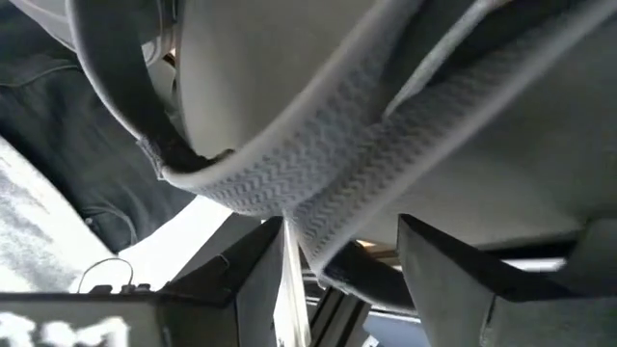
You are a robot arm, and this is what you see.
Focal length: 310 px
How far does the spot at column 202, row 331 lie from the point of view of this shot? Give it in centimeters.
4.5 cm
How far off is the spot at column 246, row 161 from whoever took this picture? Give it in centimeters.
8.2 cm
How far back from the lens is the spot at column 99, row 200? Give it in centimeters.
45.0 cm
Estimate the true distance between the spot at column 191, row 281 and the spot at column 91, row 192. Give it in centimeters.
47.6 cm
Farther one, the spot at column 91, row 192 or the spot at column 589, row 306?
The spot at column 91, row 192
Between the spot at column 101, row 35 and the spot at column 191, row 281, which is at greater depth?
The spot at column 101, row 35
How far does the spot at column 202, row 331 sit from the spot at column 99, row 200? Give it in centimeters.
49.9 cm
Could you tell me how far apart the spot at column 101, row 35 and the spot at column 589, row 306 really are? Give it in centimeters.
13.4 cm
